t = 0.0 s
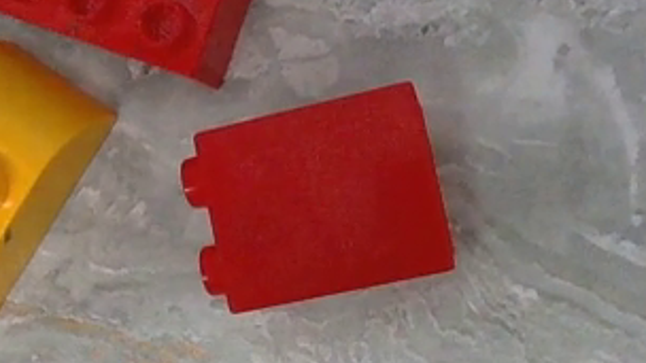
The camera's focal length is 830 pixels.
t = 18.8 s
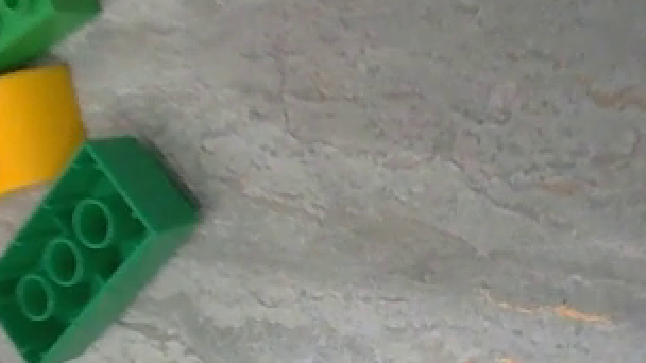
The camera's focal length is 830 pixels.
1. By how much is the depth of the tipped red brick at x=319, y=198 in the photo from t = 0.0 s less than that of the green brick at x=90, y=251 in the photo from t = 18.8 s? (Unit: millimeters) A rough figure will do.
84 mm
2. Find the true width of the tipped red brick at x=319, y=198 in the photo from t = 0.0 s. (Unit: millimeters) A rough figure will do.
38 mm
